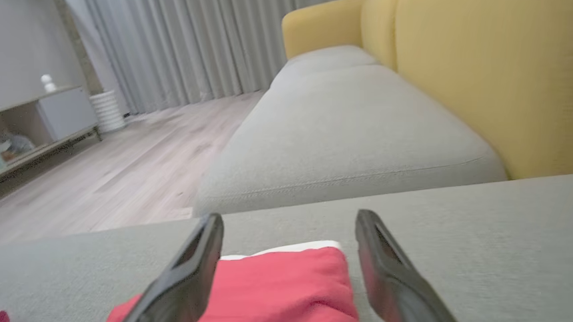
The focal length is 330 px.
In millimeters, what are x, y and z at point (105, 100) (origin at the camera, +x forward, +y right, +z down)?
(3111, -1678, -560)

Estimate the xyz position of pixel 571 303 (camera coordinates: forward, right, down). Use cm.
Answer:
(20.2, 18.8, 9.3)

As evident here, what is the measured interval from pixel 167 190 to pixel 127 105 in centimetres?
279.9

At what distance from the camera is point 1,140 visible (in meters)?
2.23

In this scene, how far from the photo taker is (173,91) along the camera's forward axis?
150.26 inches

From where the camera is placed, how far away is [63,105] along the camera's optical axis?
100.71 inches

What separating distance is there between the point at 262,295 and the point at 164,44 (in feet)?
12.78

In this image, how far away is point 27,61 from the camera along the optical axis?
270.5 centimetres

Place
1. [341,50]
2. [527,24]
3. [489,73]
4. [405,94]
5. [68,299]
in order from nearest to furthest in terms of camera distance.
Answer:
[68,299]
[527,24]
[489,73]
[405,94]
[341,50]

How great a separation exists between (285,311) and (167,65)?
392.6 cm

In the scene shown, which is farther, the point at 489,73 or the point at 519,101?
the point at 489,73

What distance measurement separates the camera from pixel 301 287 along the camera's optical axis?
0.674ft

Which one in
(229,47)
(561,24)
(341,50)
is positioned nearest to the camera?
(561,24)

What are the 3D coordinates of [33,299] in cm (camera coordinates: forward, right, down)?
(32.2, -26.4, 14.3)

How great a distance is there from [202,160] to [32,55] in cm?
204.4

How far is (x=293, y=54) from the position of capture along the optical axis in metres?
2.77

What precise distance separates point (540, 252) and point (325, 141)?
429 millimetres

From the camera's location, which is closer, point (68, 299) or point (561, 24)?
point (68, 299)

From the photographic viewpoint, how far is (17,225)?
5.073 ft

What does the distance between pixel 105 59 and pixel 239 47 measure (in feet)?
4.94

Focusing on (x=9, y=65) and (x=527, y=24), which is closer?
(x=527, y=24)

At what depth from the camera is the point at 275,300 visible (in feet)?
0.65

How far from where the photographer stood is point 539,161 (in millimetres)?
493
